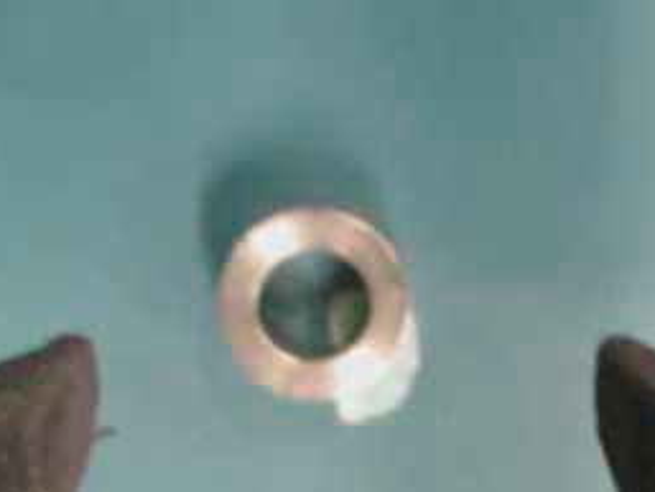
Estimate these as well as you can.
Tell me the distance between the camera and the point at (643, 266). 20.1 cm
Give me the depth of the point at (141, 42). 19.7 cm
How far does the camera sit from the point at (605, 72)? 19.7 cm
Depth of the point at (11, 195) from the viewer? 20.1 cm
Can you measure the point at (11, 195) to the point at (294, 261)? 3.6 cm
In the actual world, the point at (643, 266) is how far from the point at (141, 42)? 6.8 cm
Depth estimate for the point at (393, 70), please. 19.7 cm
